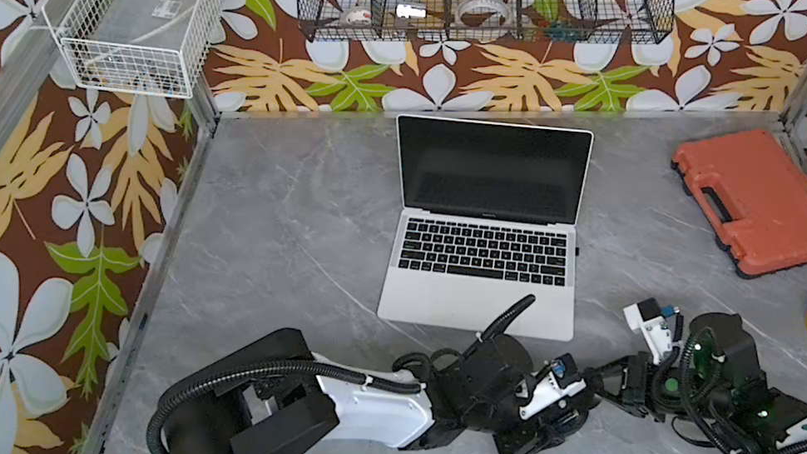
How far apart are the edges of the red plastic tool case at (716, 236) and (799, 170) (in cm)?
21.7
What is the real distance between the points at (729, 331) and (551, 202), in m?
0.449
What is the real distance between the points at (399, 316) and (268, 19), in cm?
57.4
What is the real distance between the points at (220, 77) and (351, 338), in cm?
59.5
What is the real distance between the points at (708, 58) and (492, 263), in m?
0.574
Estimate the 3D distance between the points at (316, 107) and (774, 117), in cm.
94.3
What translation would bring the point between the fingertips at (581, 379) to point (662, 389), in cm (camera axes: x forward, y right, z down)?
-8.9, 8.0, -1.8
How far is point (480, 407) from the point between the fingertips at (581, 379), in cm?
18.4
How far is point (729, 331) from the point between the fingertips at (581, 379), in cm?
21.8
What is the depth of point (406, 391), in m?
0.613
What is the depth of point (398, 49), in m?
1.148
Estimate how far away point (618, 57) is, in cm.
115.3
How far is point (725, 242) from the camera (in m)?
1.005
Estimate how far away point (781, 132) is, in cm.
123.3
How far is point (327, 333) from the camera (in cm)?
94.0
